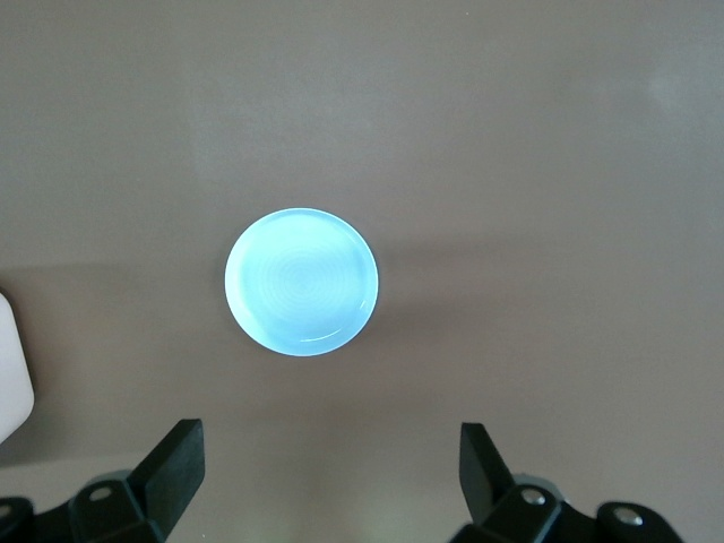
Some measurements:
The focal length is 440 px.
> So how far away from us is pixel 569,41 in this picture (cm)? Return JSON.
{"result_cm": 51.2}
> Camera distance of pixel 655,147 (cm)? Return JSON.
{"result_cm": 54.5}
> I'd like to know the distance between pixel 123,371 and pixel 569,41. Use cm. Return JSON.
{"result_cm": 68.3}
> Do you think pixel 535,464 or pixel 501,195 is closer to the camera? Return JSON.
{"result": "pixel 501,195"}
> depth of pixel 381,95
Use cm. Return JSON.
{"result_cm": 51.1}
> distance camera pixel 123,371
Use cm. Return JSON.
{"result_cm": 55.9}
